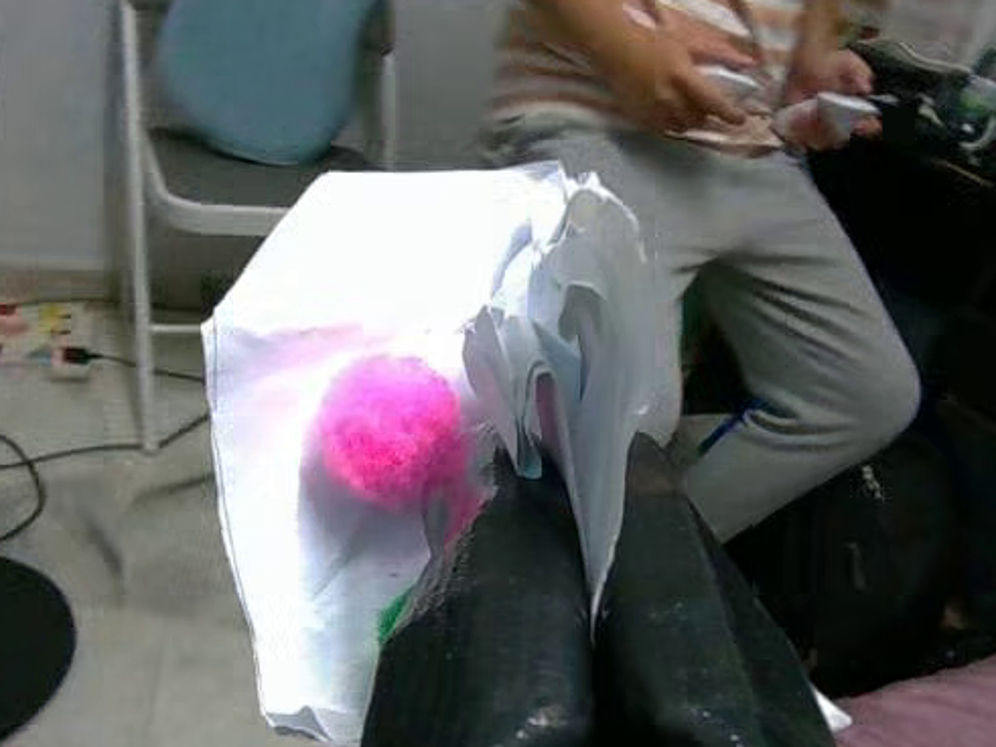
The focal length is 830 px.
### Down or up in the picture: which way must the white crumpled bag at pixel (392,311) go to end up at the pink fluffy ball?
A: up
B: down
B: down

### Quick check: is the pink fluffy ball less than 4 cm wide?
A: No
B: Yes
B: Yes

